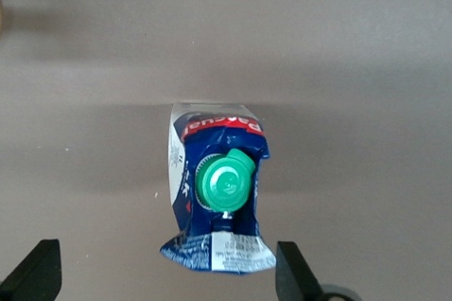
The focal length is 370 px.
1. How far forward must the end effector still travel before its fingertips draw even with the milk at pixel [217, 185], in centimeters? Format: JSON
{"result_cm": 3.7}
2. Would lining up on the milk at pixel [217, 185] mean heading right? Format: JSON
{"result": true}
